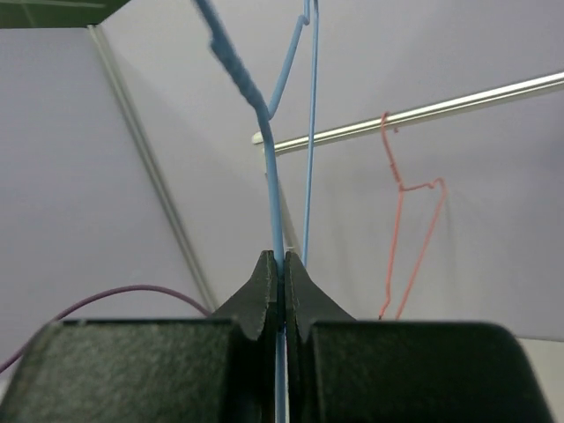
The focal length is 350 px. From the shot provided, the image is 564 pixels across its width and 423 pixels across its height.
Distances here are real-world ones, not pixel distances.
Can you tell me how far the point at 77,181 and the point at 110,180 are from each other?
8.6 centimetres

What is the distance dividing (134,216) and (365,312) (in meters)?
0.682

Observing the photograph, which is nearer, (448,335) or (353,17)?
(448,335)

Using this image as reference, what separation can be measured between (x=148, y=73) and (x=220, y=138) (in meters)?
0.262

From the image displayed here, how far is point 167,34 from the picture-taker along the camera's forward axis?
0.809m

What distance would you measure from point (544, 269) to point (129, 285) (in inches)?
37.84

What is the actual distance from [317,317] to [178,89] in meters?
0.895

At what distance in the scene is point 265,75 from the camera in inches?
29.01

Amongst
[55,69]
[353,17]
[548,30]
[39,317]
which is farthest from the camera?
[55,69]

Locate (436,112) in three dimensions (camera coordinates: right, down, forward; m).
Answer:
(0.233, -0.159, 0.528)

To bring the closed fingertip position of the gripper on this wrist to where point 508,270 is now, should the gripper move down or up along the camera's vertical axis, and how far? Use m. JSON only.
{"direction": "down", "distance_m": 0.088}

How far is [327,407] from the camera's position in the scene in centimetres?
3.1

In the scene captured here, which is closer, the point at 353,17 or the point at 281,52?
the point at 353,17

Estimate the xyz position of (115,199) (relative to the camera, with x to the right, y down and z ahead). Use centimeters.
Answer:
(-46.1, -4.2, 92.9)

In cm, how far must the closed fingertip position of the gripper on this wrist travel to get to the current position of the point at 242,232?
82.6

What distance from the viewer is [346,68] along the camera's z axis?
2.146ft

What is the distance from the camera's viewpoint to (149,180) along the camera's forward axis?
1023mm

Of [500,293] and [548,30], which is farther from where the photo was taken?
[500,293]

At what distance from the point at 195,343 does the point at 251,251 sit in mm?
958

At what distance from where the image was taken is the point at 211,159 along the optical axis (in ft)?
2.976

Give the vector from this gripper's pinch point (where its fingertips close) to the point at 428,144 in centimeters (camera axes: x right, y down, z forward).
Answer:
(26.5, -14.8, 48.2)

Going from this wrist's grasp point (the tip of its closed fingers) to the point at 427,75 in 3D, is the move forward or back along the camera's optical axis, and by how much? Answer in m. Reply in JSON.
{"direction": "forward", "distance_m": 0.444}

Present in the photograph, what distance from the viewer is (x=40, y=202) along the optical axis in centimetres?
78.2

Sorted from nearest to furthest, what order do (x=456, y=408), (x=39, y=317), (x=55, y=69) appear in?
(x=456, y=408) < (x=39, y=317) < (x=55, y=69)

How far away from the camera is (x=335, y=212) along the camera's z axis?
0.789 m

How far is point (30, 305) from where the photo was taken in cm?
74.8

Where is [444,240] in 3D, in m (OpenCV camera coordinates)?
(0.321, 0.050, 0.693)
